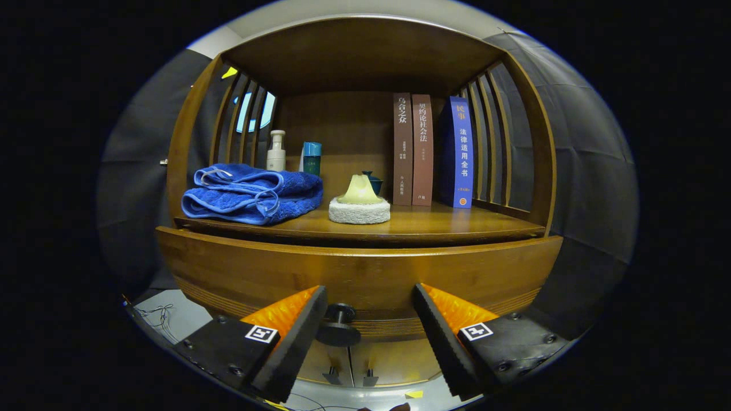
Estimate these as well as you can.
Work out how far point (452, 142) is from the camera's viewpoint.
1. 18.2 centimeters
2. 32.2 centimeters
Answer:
2
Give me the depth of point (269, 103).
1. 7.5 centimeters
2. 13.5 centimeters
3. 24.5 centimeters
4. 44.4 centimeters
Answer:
4
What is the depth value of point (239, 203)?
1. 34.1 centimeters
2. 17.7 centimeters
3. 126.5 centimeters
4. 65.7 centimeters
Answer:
2
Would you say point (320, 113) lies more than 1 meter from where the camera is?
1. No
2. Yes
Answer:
1
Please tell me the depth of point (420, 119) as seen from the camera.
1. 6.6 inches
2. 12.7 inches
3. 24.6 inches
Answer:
2
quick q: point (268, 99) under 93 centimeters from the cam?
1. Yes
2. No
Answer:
1
